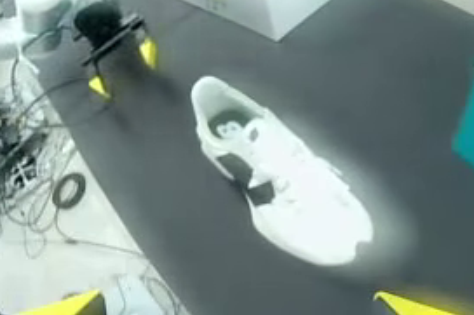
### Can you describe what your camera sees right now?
A single white shoe with dark patches on its side lies on a dark grey surface. Yellow-tipped gripper fingers show at the bottom edge, and another dark gripper with yellow tips is at the upper left. Tangled cables lie on a pale area along the left side.

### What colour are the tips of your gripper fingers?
The tips of my gripper fingers are yellow.

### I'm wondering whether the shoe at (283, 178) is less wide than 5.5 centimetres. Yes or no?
No

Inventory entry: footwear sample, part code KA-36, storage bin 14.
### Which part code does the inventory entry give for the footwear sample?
The part code given is KA-36.

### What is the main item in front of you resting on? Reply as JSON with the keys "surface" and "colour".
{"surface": "flat tabletop or mat", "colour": "dark grey"}

